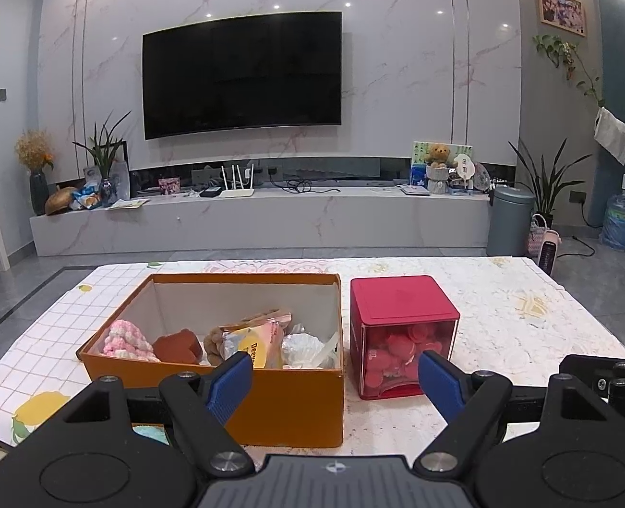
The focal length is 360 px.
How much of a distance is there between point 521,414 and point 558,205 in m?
2.686

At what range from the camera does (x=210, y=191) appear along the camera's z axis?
6.892 ft

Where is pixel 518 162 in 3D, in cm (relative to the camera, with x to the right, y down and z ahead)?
(135.4, -62.8, 203.7)

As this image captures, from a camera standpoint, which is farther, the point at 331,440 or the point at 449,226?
the point at 449,226

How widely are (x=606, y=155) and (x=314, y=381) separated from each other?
110.58 inches

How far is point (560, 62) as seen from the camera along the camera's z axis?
174.6 cm

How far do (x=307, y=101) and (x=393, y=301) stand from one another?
1.756 m

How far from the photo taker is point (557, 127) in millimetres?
1910

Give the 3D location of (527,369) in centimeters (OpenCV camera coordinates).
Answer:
(32.3, 17.1, 44.7)

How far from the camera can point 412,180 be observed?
6.962ft

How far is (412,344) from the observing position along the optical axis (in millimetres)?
409

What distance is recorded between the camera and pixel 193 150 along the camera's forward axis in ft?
6.945

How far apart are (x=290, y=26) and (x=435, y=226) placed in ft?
4.711

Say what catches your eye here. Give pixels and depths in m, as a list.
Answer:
- orange box (286, 403): 0.332 m
- red container (404, 335): 0.409 m

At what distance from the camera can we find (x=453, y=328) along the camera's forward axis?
40.2 cm

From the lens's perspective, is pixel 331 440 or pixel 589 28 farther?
pixel 589 28

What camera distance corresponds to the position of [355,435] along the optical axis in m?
0.375

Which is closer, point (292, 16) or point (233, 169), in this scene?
point (292, 16)
